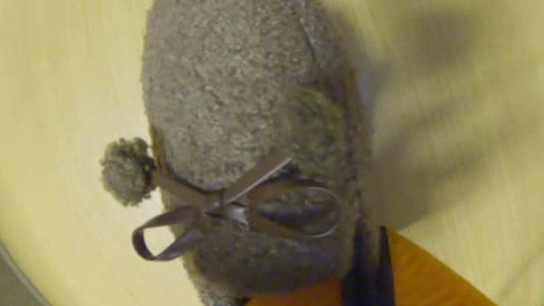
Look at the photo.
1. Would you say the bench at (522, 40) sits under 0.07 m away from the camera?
no
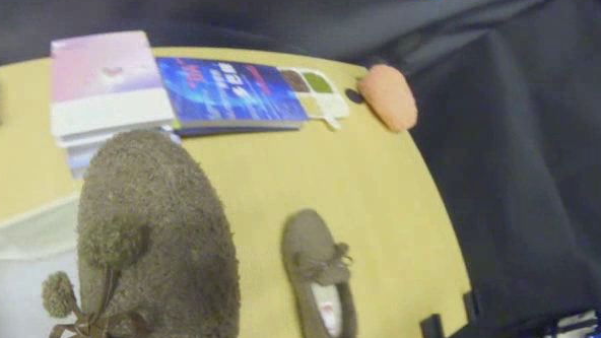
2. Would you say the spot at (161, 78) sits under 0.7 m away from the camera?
yes
